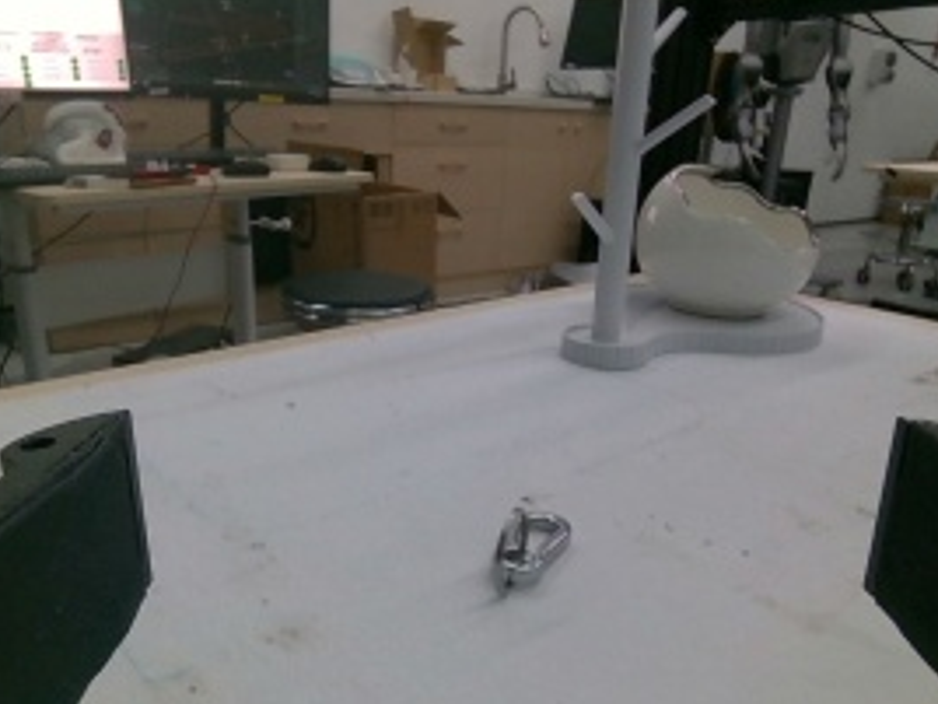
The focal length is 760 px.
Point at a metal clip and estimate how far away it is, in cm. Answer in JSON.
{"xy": [526, 555], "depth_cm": 28.5}
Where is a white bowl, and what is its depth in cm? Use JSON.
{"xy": [726, 246], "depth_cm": 53.8}
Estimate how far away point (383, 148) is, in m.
2.842
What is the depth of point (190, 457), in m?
0.353
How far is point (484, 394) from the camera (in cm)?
44.7
